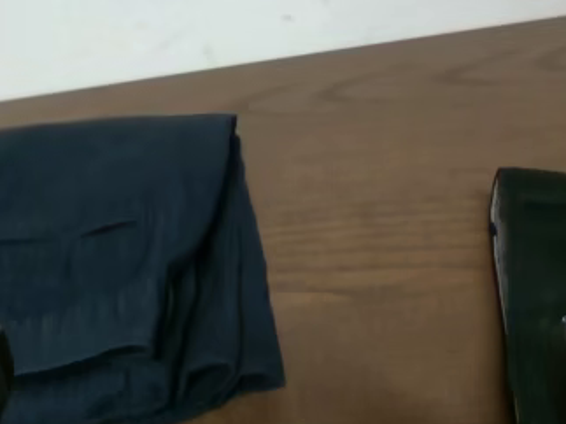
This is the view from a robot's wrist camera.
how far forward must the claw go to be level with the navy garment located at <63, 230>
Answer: 19.4 centimeters.
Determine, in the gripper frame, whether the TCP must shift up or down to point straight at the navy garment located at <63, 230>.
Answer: Down.
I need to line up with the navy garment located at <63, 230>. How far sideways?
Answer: Left by 12.2 centimeters.
